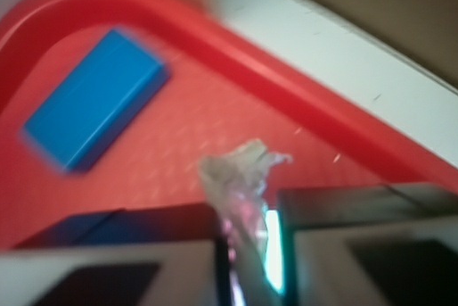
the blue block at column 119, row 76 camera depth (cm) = 12.5
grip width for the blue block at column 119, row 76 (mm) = 32
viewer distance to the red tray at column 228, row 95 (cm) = 13.9
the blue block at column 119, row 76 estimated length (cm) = 6.0
